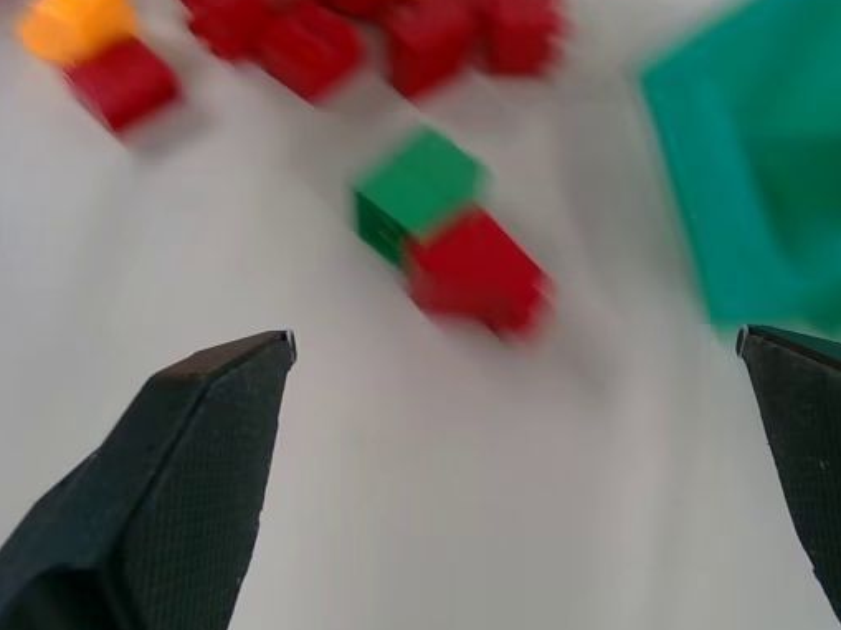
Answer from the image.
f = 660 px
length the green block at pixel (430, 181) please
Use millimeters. 47
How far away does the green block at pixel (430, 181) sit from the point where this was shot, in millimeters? 219
